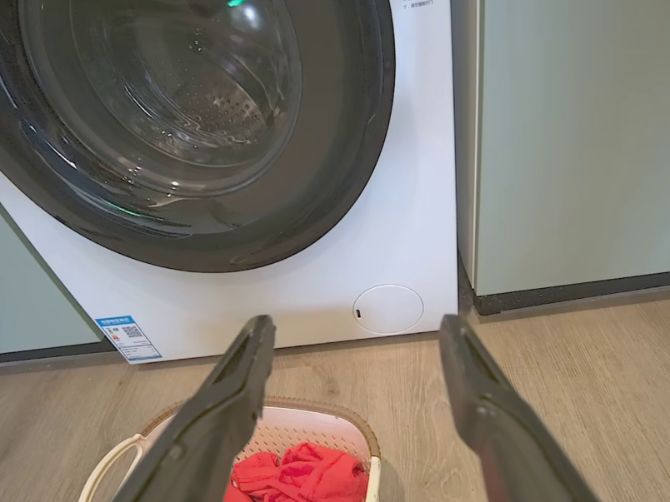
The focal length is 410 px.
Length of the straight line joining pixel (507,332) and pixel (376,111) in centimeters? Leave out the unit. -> 45.8
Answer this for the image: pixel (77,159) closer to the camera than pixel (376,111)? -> no
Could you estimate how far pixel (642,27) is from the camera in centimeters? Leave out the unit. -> 43.1
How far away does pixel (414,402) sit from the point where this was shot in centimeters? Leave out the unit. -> 61.9
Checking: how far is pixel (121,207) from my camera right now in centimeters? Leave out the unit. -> 54.6
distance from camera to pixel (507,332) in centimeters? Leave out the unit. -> 69.0
